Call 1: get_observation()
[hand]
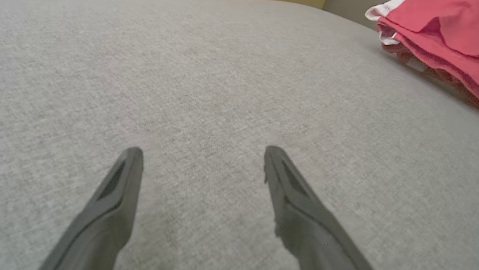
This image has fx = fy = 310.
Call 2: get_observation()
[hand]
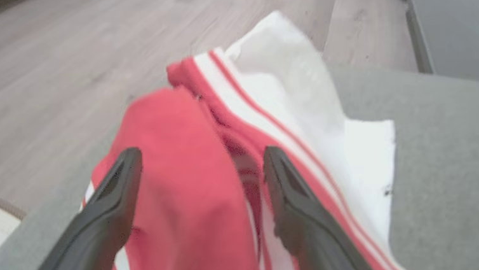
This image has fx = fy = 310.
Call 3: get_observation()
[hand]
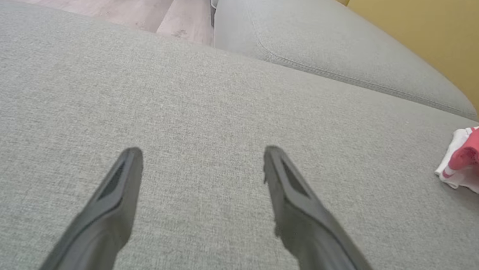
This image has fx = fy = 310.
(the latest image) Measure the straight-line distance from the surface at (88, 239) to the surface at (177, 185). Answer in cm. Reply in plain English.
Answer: approx 11.8 cm
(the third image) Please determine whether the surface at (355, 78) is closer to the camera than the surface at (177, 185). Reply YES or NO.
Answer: NO
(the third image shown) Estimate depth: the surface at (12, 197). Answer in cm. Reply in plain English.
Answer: It's about 14.4 cm away.
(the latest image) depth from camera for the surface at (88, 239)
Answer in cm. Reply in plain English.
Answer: That's 6.7 cm.
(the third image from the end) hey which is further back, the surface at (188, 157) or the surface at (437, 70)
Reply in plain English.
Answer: The surface at (437, 70) is the more distant one.
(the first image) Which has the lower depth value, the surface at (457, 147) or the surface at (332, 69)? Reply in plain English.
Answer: I'd say the surface at (457, 147).
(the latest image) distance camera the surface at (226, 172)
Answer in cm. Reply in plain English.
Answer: I'd estimate 20.8 cm.
